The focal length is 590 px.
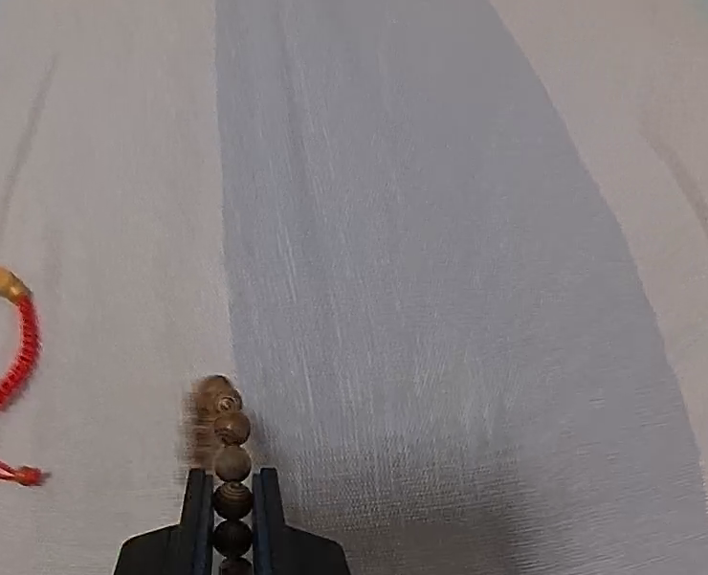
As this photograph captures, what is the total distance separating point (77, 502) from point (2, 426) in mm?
41

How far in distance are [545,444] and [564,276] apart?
0.061 metres

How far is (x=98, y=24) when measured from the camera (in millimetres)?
282

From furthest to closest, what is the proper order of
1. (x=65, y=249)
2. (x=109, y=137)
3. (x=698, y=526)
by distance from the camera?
(x=109, y=137) → (x=65, y=249) → (x=698, y=526)

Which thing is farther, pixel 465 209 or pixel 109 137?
pixel 109 137

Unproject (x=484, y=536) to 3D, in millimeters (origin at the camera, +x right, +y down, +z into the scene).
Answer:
(41, 71, 160)

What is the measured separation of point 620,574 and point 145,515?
0.149m

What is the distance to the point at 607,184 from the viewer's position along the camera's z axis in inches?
8.76

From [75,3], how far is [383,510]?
32.3 cm

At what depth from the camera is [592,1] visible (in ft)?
0.952

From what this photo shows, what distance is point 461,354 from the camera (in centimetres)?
18.7

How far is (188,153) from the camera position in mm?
228

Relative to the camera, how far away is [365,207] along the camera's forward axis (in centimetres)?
21.4

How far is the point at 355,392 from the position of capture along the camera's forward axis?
18.0 cm

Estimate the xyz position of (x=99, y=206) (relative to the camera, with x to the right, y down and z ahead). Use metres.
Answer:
(-0.099, -0.034, 0.215)

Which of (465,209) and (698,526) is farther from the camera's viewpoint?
(465,209)

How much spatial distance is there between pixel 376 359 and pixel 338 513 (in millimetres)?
50

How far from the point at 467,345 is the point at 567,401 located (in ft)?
0.125

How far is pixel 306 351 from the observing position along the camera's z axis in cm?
18.6

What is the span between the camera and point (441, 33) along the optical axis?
268 mm

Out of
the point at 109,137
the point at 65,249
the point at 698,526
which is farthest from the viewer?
the point at 109,137

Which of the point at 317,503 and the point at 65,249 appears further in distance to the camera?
the point at 65,249

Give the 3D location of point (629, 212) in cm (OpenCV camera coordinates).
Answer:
(11.0, -3.1, 21.6)
